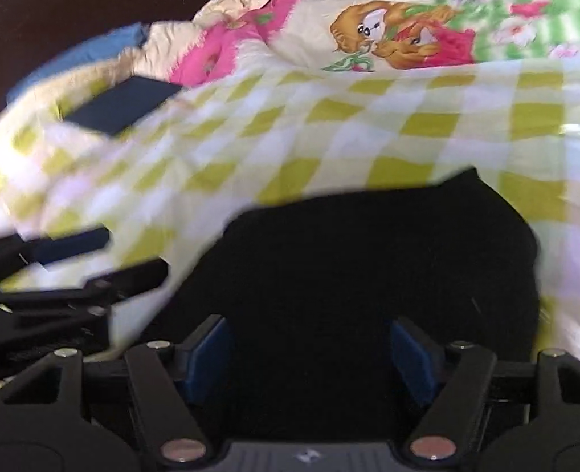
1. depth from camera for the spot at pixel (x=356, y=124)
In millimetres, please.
416 millimeters
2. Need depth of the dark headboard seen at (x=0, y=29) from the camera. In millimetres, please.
824 millimeters
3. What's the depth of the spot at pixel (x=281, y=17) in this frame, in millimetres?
999 millimeters
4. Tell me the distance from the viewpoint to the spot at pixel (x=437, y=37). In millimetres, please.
555 millimeters
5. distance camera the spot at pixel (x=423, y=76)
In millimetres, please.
494 millimeters
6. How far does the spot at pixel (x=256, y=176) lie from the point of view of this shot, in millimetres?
426 millimeters
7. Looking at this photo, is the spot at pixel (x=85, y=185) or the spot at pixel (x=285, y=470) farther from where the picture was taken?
the spot at pixel (x=85, y=185)
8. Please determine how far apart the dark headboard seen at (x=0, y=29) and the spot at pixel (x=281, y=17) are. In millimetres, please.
768 millimeters
